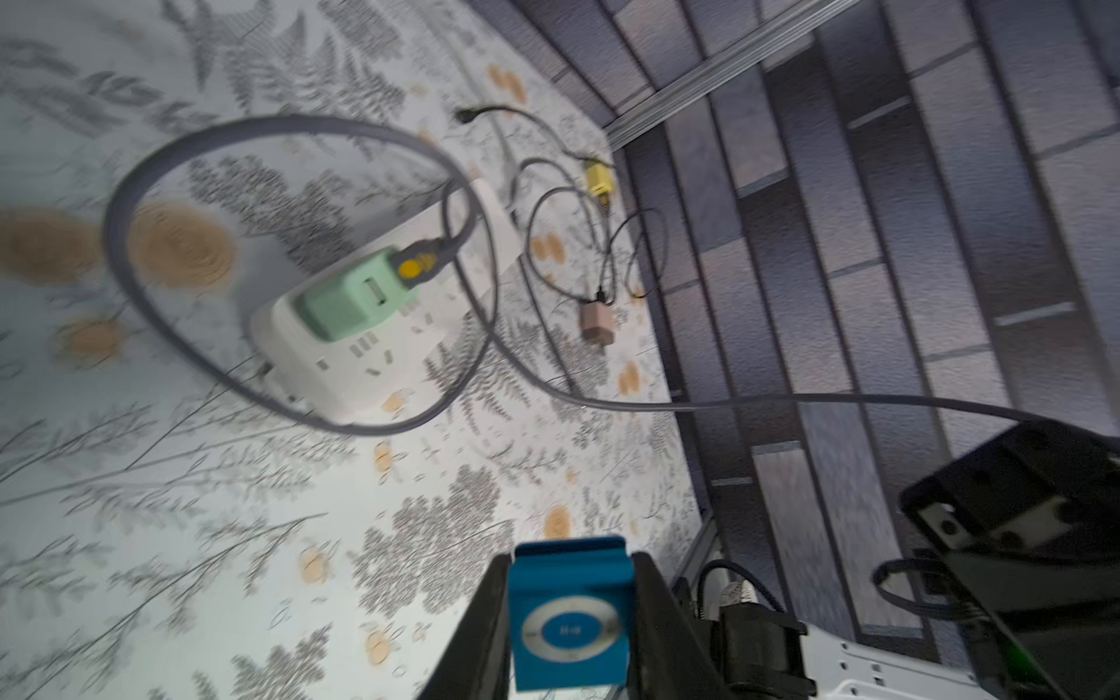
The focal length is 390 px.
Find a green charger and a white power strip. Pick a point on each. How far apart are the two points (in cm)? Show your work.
Green charger: at (363, 295), depth ≈ 17.9 cm
White power strip: at (344, 375), depth ≈ 21.0 cm
Gap across the image ≈ 4.4 cm
Depth gap = 21.0 − 17.9 = 3.1 cm
Straight-line distance = √(gap across the image² + depth gap²) = √(4.4² + 3.1²) = 5.4 cm
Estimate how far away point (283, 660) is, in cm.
18.3
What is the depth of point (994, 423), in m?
0.540
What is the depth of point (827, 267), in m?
0.637
